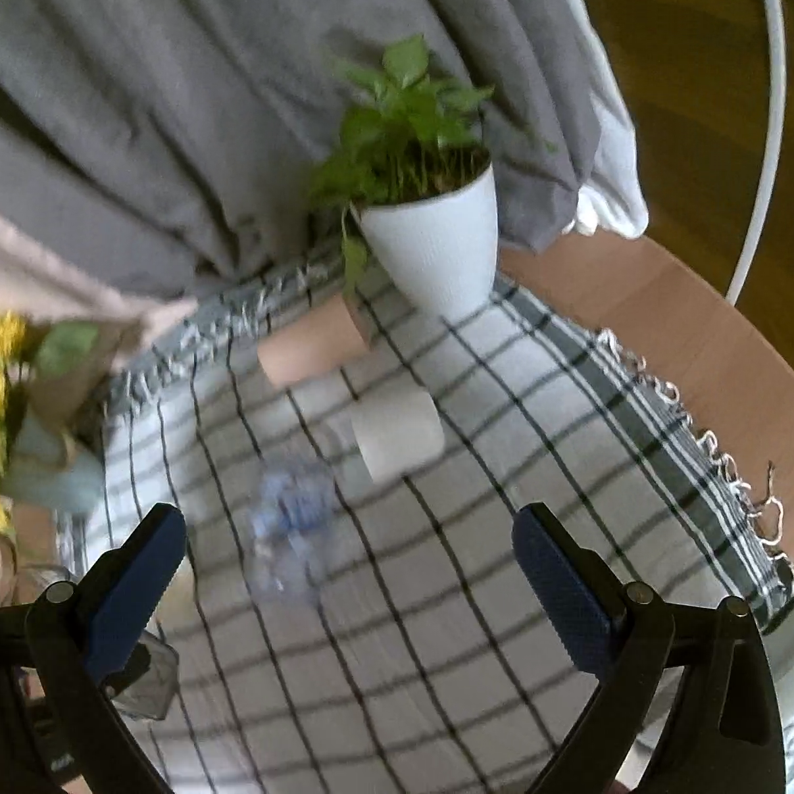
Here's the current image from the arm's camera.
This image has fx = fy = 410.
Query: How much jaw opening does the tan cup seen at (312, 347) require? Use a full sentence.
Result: The physical width of the tan cup seen at (312, 347) comes out to 63 millimetres.
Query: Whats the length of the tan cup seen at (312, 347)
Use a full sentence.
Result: At full length, the tan cup seen at (312, 347) measures close to 113 millimetres.
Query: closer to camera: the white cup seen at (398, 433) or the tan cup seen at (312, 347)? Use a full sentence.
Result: Between the white cup seen at (398, 433) and the tan cup seen at (312, 347), the one closer to the camera is the white cup.
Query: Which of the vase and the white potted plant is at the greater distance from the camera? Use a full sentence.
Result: Comparing the vase with the white potted plant, the object at greater depth is the vase.
